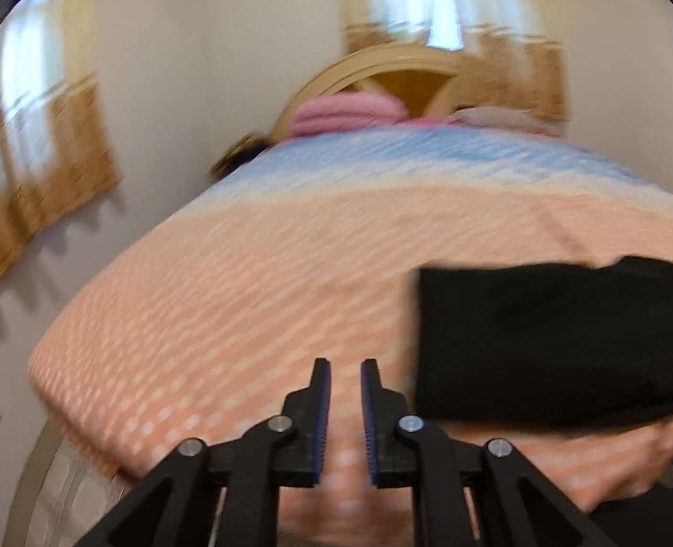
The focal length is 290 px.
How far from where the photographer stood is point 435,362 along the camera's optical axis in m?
0.14

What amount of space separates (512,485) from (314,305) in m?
0.19

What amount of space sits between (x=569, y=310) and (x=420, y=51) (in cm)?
191.4

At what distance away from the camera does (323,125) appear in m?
1.34

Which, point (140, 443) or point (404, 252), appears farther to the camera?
point (404, 252)

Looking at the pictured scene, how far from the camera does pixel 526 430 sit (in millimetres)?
112

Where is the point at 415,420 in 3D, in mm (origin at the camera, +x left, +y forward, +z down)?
(-23, 74, 42)

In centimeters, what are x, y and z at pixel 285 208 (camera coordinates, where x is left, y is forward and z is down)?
(7.9, 43.6, -9.9)

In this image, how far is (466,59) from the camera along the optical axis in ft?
4.34

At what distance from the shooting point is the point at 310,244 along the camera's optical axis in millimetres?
318

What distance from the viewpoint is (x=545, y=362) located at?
0.393ft

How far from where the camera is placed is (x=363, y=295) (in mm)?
226

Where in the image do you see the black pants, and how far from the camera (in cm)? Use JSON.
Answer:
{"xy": [567, 335], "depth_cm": 13.0}

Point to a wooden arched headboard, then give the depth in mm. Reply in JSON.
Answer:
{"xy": [400, 68], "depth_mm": 1470}

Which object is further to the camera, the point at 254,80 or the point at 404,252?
the point at 254,80

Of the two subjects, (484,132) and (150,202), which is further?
(150,202)

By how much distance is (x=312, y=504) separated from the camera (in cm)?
10.7

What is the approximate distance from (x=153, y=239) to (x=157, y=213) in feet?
4.12

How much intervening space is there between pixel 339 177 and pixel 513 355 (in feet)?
1.61
